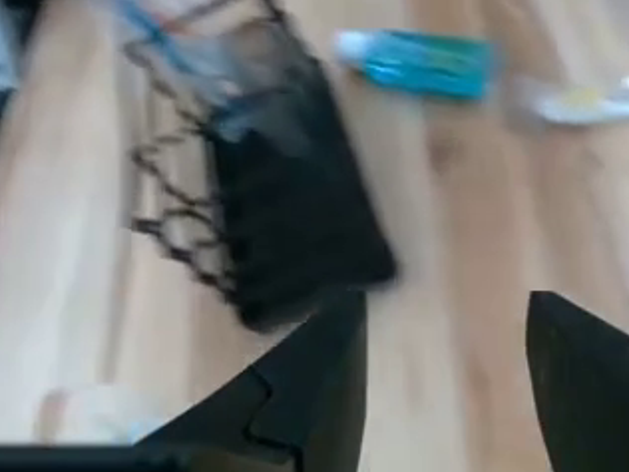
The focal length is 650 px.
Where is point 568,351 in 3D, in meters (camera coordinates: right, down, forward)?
(0.033, 0.015, 0.080)

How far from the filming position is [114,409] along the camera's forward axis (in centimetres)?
33.7

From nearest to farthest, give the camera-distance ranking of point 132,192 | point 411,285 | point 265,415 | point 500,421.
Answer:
point 265,415 < point 500,421 < point 411,285 < point 132,192

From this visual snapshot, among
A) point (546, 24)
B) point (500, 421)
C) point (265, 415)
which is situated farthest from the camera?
point (546, 24)

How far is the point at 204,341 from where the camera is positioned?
33.5 centimetres

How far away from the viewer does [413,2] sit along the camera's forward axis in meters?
0.40

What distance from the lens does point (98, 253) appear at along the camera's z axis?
15.71 inches

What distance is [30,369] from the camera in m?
0.37

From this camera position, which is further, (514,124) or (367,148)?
(367,148)

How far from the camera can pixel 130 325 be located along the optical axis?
36.0 centimetres

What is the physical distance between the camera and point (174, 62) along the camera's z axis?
12.94 inches

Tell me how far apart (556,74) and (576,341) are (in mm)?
282

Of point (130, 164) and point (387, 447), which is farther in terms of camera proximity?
point (130, 164)

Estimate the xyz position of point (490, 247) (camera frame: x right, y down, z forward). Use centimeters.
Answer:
(8.2, 0.5, 29.3)

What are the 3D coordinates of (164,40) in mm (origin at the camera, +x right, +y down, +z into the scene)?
(-71, -94, 313)

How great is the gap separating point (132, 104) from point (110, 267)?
132 millimetres

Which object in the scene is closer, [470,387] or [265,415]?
[265,415]

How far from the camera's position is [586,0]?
1.119 ft

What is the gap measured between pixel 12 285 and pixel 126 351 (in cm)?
11.0

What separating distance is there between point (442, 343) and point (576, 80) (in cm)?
15.5

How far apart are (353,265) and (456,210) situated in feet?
0.20

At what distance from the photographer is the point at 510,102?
0.33 m

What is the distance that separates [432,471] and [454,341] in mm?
54
